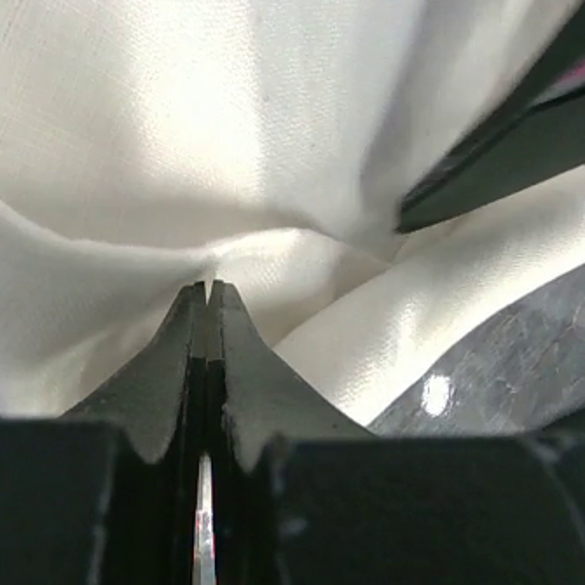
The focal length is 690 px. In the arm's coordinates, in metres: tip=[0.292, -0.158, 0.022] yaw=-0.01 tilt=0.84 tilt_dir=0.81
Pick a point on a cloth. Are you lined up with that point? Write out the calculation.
Cloth: pixel (192, 28)
Spot straight below the gripper: (171, 281)
Gap right in the picture ≈ 0.006 m
Gap up in the picture ≈ 0.057 m
Picture right, in the arm's axes = (cos(yaw), sin(yaw)) = (cos(-0.01), sin(-0.01)) = (1.000, -0.010)
Picture up, in the arm's axes = (-sin(yaw), cos(yaw)) = (0.010, 1.000)
Move = gap right * picture right + gap up * picture up = 0.006 * (1.000, -0.010) + 0.057 * (0.010, 1.000) = (0.007, 0.057) m
Target = tip + move = (0.292, -0.158) + (0.007, 0.057) = (0.299, -0.101) m
Distance to move = sqrt(0.007^2 + 0.057^2) = 0.057 m
Lined up (within 0.02 m)? 0.057 >= 0.02, so no
